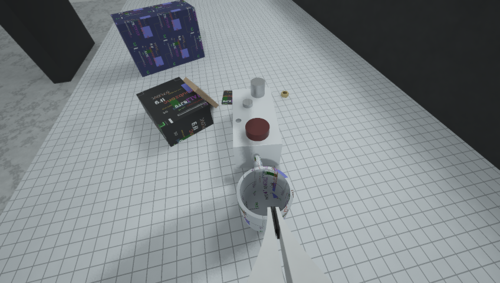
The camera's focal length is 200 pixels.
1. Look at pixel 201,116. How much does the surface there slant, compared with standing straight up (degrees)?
Around 0°
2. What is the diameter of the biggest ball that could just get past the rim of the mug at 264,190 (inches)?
Around 2.5 in
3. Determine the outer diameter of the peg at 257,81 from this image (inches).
Around 1.1 in
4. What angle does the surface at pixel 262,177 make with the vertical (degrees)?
Around 2°
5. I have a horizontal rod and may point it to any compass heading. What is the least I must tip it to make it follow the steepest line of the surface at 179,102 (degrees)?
Around 0°
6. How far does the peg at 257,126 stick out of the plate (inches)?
Around 0.6 in
